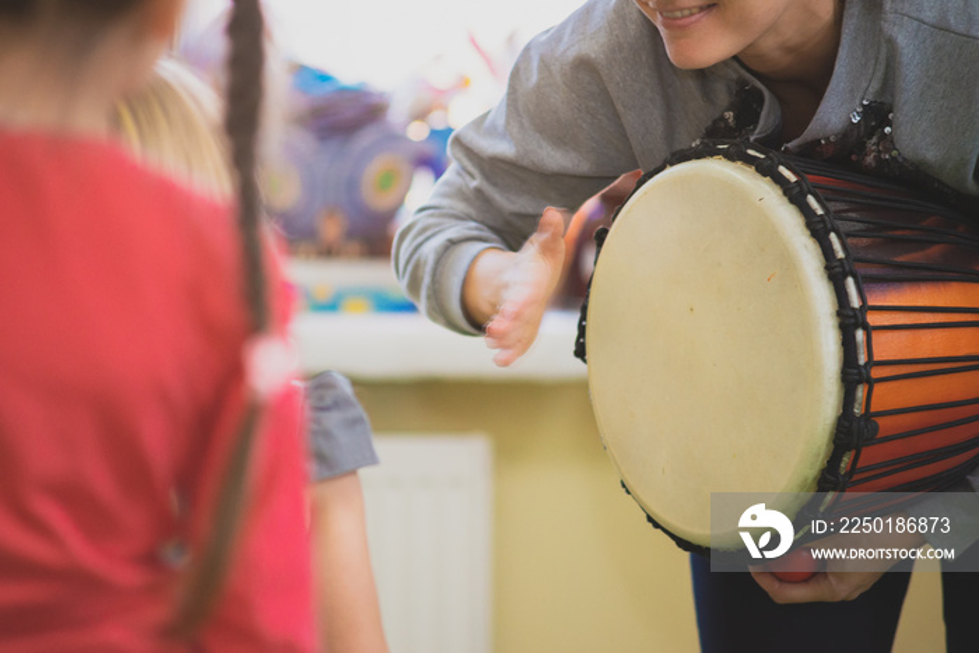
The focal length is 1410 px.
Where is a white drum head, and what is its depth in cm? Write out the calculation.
Pixel: (712, 346)
Edges: (706, 161), (718, 547)
Apparent size = sqrt((718 - 706)^2 + (547 - 161)^2) = 386 px
Physical size ≈ 30.0 cm
Distance from the camera = focal length * physical size / apparent size = 1410 * 30.0 / 386 = 109.6 cm
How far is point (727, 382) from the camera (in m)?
1.083
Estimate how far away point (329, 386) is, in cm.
100.6
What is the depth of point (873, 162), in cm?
113.0
